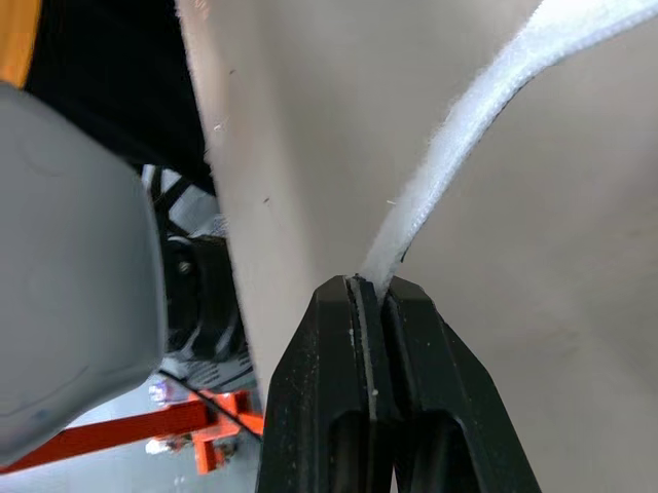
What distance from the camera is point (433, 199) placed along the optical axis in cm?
7.6

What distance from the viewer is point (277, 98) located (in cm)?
17.1

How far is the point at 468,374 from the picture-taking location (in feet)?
0.204

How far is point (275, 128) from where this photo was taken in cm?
17.0

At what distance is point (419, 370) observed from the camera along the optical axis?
2.42 inches

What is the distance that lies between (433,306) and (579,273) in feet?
0.134

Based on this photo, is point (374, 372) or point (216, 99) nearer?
point (374, 372)

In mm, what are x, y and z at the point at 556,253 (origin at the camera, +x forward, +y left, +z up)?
(89, -51, -1)

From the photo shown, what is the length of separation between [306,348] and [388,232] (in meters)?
0.029

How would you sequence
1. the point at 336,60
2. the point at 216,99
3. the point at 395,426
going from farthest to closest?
1. the point at 216,99
2. the point at 336,60
3. the point at 395,426

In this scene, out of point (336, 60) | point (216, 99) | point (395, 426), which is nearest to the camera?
point (395, 426)

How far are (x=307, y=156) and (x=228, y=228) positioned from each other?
0.056m

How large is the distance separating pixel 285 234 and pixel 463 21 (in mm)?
97

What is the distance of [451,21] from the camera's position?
12.3cm

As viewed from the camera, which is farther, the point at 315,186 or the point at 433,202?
the point at 315,186

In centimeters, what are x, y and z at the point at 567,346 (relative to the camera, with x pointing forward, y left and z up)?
(8.7, -5.3, -2.2)

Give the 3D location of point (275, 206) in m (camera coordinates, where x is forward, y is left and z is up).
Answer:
(0.168, 0.023, 0.017)

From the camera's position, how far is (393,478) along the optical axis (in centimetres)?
6.6

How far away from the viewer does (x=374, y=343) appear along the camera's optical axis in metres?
0.066

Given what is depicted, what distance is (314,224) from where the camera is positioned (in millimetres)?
153

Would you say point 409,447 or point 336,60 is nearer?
point 409,447

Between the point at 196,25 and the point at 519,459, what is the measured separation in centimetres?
24.3
